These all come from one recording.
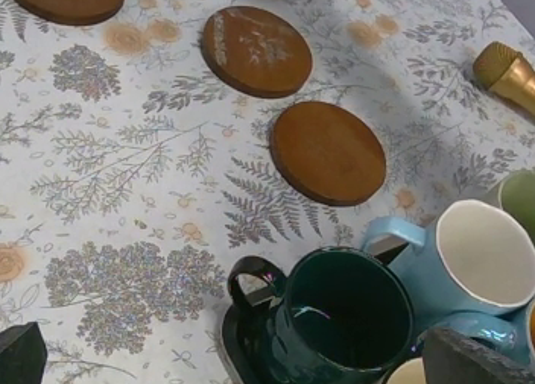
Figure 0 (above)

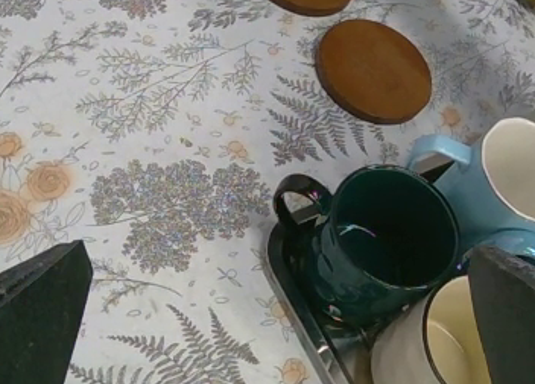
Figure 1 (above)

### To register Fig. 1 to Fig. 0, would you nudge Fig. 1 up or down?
Down

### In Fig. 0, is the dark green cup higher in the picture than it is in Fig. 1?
No

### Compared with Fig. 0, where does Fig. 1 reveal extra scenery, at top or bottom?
Bottom

